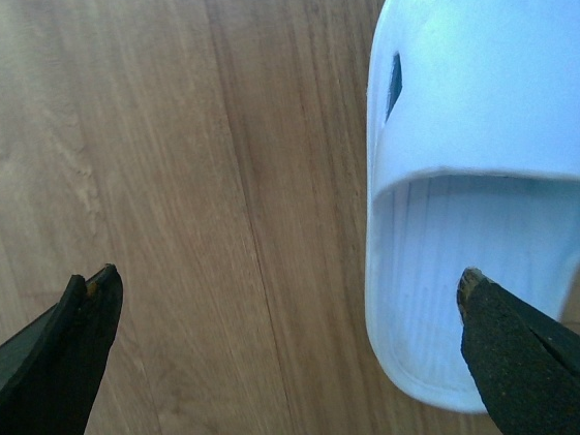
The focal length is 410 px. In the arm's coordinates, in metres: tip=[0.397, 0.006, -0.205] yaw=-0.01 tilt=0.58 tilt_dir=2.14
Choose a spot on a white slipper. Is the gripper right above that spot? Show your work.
White slipper: pixel (512, 202)
Spot straight below the gripper: (343, 222)
Gap right in the picture ≈ 0.079 m
Gap up in the picture ≈ 0.015 m
Picture right, in the arm's axes = (cos(yaw), sin(yaw)) = (cos(-0.01), sin(-0.01)) = (1.000, -0.010)
Picture up, in the arm's axes = (-sin(yaw), cos(yaw)) = (0.010, 1.000)
Move = gap right × picture right + gap up × picture up = 0.079 × (1.000, -0.010) + 0.015 × (0.010, 1.000) = (0.079, 0.014) m
Goal = tip + move = (0.397, 0.006) + (0.079, 0.014) = (0.476, 0.020) m
Distance to move = √(0.079² + 0.014²) = 0.080 m
Lined up (within 0.02 m)? 0.080 ≥ 0.02, so no
